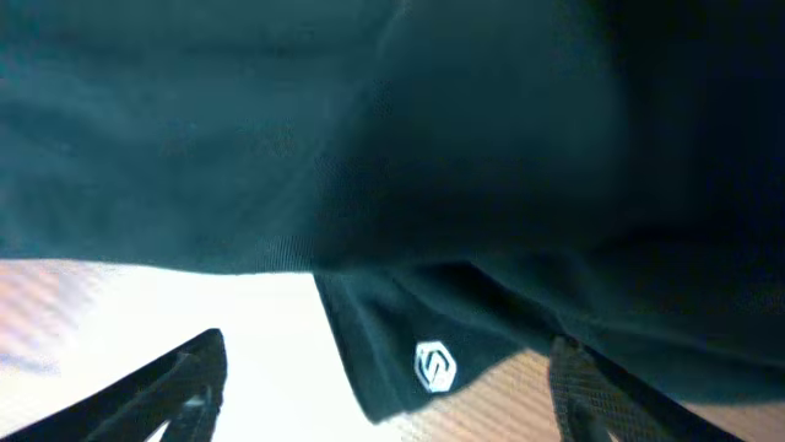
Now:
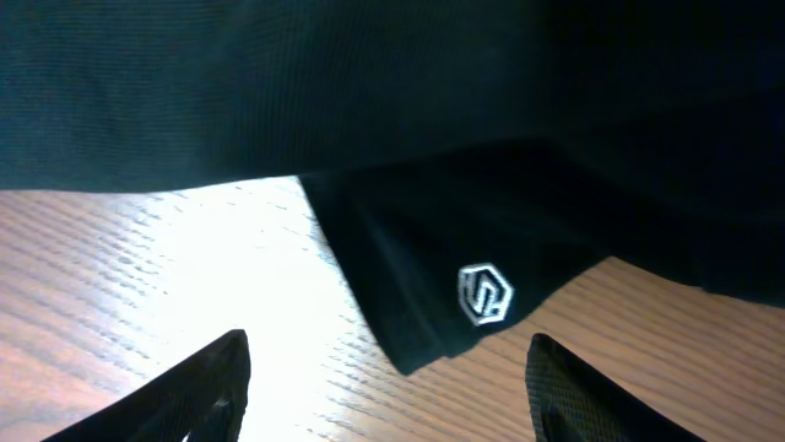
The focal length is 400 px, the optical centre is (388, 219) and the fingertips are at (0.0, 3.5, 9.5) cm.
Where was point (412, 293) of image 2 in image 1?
[381, 358]
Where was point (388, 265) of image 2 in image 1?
[364, 337]
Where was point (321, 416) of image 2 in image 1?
out of view
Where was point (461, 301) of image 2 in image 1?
[417, 369]
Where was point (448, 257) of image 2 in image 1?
[409, 335]
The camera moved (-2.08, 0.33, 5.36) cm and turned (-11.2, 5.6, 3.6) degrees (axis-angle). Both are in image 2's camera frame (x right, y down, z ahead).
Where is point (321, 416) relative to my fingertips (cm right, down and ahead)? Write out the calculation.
In image 1: out of view, so can't triangulate
Depth by eye ≈ 14.4 cm
Right of the camera = (x − centre x) × depth ÷ focal length = (321 − 388) × 14.4 ÷ 400 = -2.4 cm
Down from the camera = (y − centre y) × depth ÷ focal length = (416 − 219) × 14.4 ÷ 400 = 7.1 cm
Offset = (right, down, depth) − fingertips = (-2.4, 7.1, 14.4) − (0.0, 3.5, 9.5) = (-2.4, 3.6, 4.9) cm
Is that point where the fingertips would close? no
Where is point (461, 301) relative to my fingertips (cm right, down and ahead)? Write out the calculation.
In image 1: (417, 369)
Lens distortion: small
With the camera's turn undone = (417, 369) rotated by (11.2, -5.6, -3.6) degrees = (384, 284)
Parallax in x = 384 − 461 = -77 px
Pixels from centre = 384 − 388 = -4 px
Depth = (focal length × move right − pixels from centre × move ahead) ÷ parallax = (400 × (-2.08) − (-4) × 5.36) ÷ (-77) = (-832 − (-21.44)) ÷ (-77) = -810.56 ÷ (-77) = 10.5 cm
Right of the camera = (x − centre x) × depth ÷ focal length = (461 − 388) × 10.5 ÷ 400 = 1.9 cm
Down from the camera = (y − centre y) × depth ÷ focal length = (301 − 219) × 10.5 ÷ 400 = 2.2 cm
Offset = (right, down, depth) − fingertips = (1.9, 2.2, 10.5) − (0.0, 3.5, 9.5) = (1.9, -1.3, 1.0) cm
Is that point where the fingertips would close? maybe
